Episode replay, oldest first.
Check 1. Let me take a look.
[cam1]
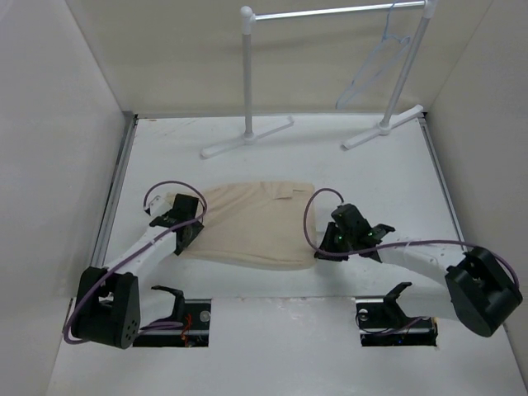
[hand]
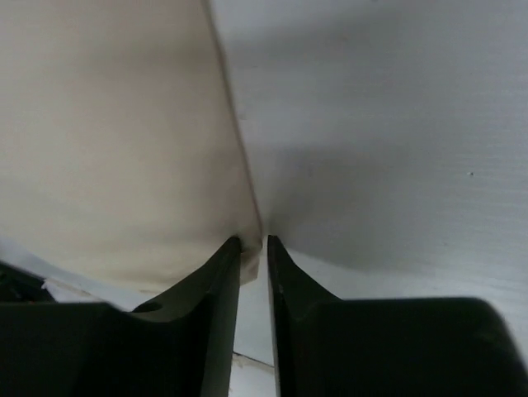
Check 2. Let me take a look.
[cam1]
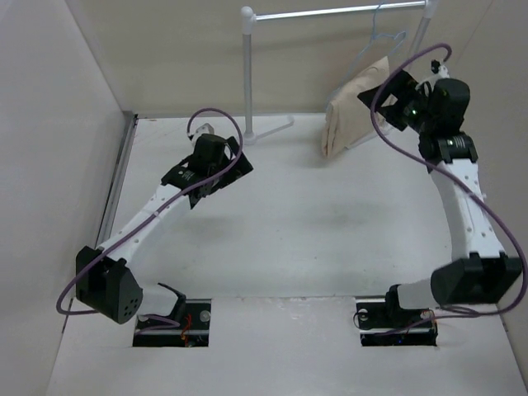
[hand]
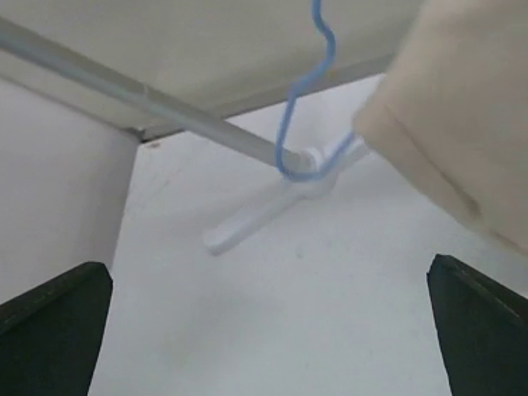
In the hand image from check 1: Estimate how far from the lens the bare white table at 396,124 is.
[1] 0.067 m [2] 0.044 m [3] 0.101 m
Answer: [3] 0.101 m
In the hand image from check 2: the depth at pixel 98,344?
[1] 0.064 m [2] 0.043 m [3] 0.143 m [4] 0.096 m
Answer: [3] 0.143 m
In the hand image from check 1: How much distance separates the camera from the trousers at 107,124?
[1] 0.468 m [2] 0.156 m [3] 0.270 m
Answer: [2] 0.156 m
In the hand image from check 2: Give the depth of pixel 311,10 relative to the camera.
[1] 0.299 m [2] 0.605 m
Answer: [2] 0.605 m
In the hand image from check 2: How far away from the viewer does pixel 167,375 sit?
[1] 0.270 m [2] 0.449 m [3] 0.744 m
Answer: [3] 0.744 m
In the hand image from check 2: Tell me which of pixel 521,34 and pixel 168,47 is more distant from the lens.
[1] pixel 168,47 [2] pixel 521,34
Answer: [1] pixel 168,47
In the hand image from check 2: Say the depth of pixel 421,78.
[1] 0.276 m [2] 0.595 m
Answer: [1] 0.276 m
